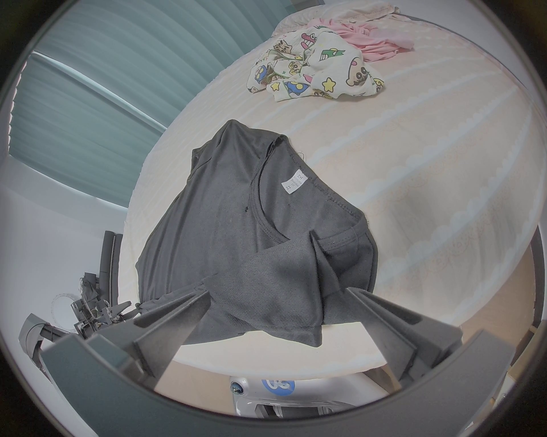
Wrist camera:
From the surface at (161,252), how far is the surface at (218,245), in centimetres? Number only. 22.8
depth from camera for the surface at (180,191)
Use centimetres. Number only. 33.5
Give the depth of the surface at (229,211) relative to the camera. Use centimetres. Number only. 22.5
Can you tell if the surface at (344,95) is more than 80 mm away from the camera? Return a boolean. true
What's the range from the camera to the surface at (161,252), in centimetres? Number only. 31.5
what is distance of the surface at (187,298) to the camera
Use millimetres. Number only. 71
